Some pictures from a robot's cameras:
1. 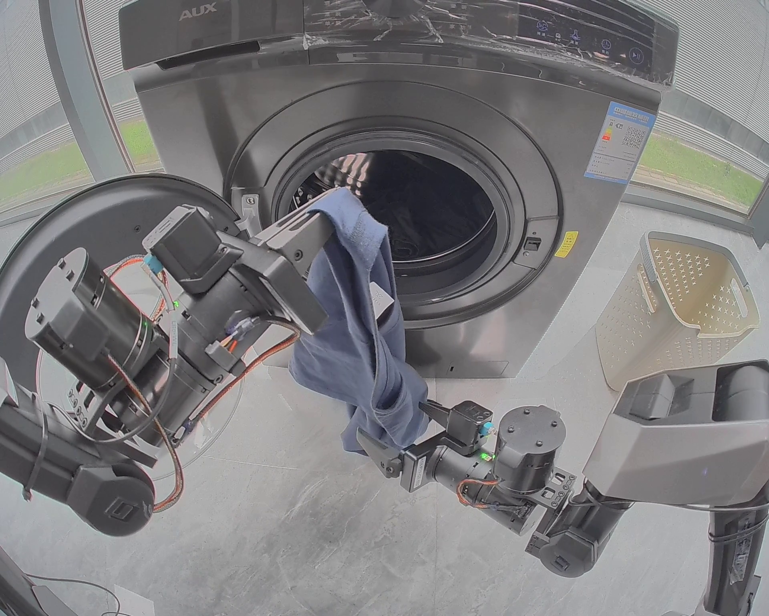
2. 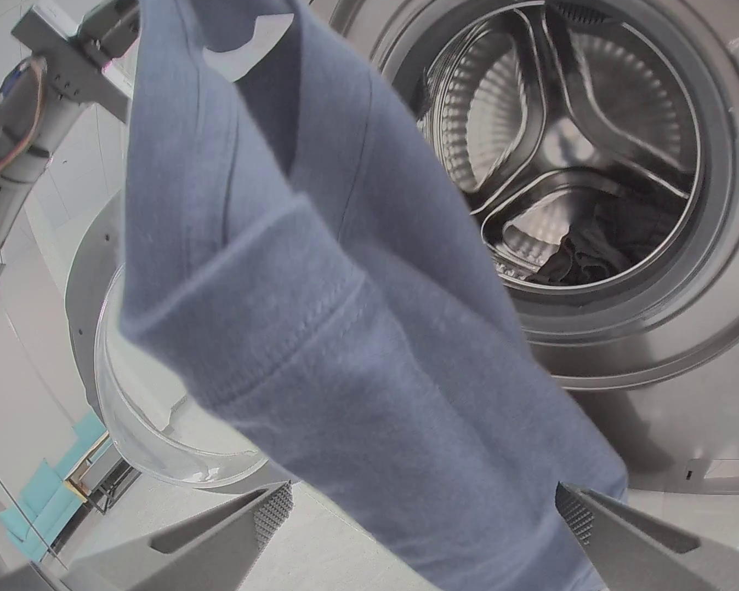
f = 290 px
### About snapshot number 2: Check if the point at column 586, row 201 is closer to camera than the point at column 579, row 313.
No

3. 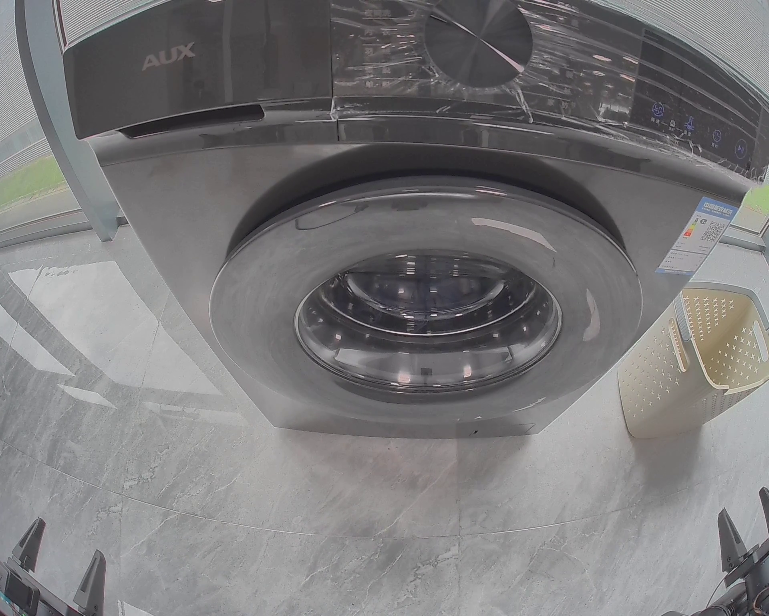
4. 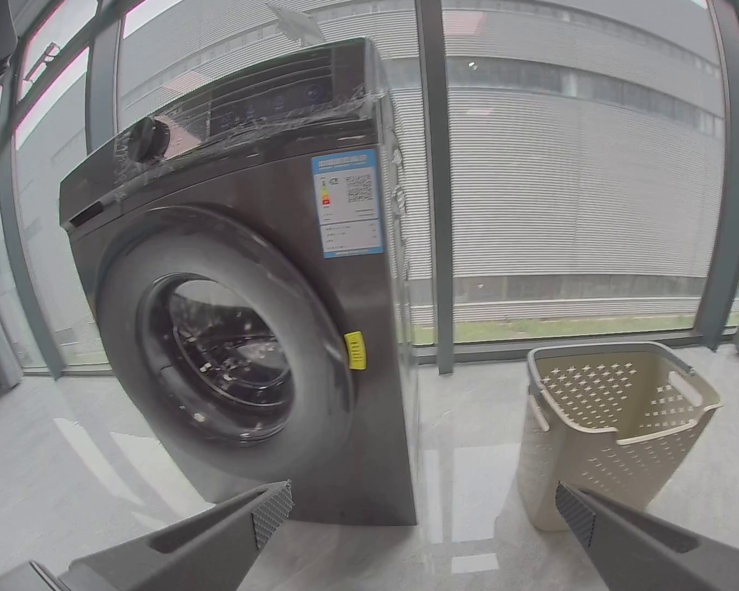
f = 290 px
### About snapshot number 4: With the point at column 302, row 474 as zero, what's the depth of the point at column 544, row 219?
49.6 centimetres

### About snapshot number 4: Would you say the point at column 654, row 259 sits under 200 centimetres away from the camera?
Yes

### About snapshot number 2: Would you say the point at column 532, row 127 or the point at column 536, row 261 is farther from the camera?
The point at column 536, row 261

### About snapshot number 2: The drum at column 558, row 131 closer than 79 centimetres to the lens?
Yes

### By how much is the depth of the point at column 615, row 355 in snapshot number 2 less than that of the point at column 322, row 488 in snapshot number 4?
27.2 centimetres

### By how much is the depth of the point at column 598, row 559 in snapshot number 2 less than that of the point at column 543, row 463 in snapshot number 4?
35.3 centimetres

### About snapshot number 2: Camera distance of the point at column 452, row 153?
54.2 centimetres

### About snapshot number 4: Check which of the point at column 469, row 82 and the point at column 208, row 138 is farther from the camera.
The point at column 469, row 82

